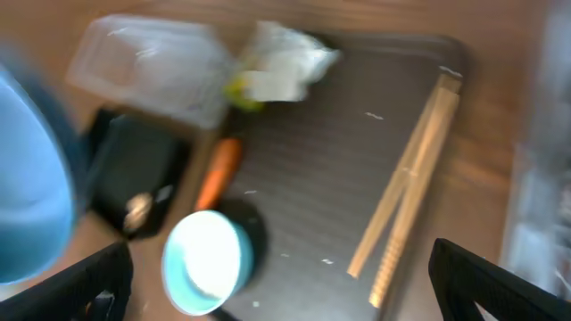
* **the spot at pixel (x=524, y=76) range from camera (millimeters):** 288
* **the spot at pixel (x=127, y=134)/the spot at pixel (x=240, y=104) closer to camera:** spot at pixel (x=240, y=104)
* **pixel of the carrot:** (x=219, y=171)
